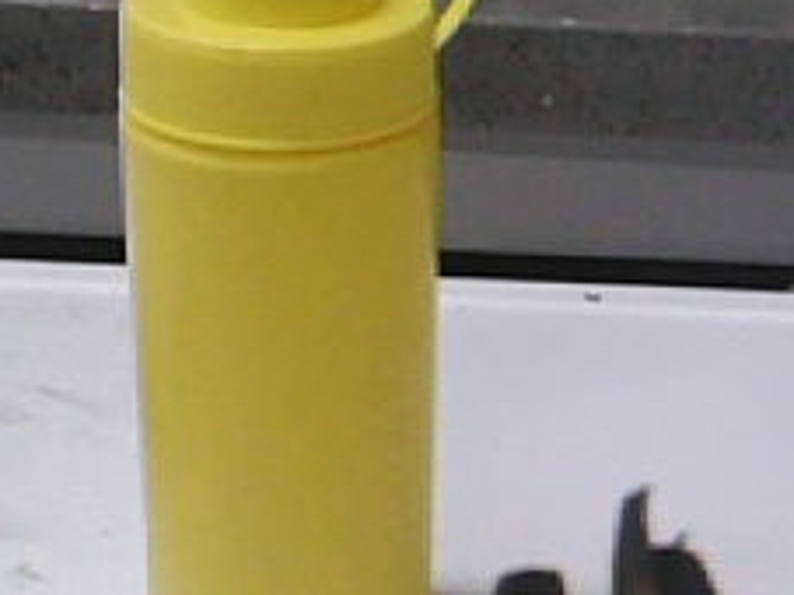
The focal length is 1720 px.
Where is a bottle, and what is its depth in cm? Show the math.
Location: (278, 54)
Opposite edges: (127, 181), (436, 220)
Size in pixels = √((436 − 127)² + (220 − 181)²) = 311 px
Real size ≈ 6.0 cm
Depth = focal length × real size ÷ size in pixels = 1720 × 6.0 ÷ 311 = 33.2 cm
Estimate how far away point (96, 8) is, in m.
0.56
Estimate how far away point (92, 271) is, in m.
0.59
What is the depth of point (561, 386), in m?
0.54
